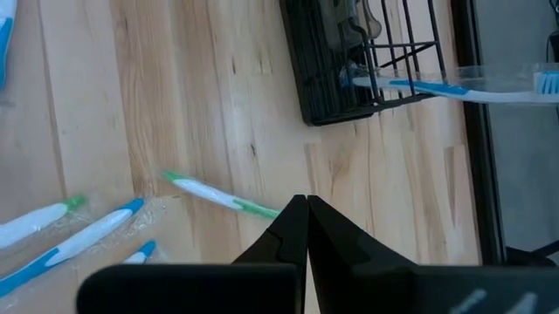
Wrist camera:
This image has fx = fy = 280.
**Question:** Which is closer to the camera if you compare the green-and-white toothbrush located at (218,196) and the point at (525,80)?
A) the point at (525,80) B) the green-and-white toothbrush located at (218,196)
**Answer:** A

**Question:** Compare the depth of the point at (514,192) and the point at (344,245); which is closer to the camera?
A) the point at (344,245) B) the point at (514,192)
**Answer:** A

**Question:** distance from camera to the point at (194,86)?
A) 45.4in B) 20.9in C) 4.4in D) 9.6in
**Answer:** D

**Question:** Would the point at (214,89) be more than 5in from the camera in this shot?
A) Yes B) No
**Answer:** A

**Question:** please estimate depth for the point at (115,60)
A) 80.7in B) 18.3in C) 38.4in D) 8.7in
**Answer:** D

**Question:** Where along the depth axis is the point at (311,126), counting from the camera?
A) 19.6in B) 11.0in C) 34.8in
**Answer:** B

